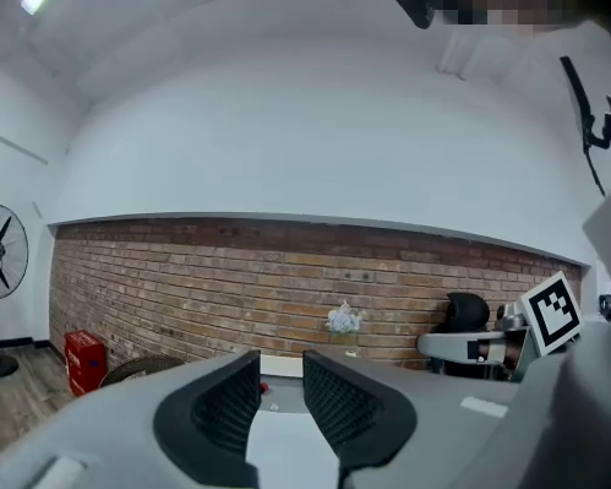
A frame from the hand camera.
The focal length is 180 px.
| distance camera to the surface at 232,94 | 38.0 in |
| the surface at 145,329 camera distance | 31.2 in |
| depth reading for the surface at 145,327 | 31.2 in |
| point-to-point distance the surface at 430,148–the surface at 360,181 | 18.4 in |
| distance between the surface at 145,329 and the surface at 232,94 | 61.5 in |
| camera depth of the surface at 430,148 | 33.0 in |
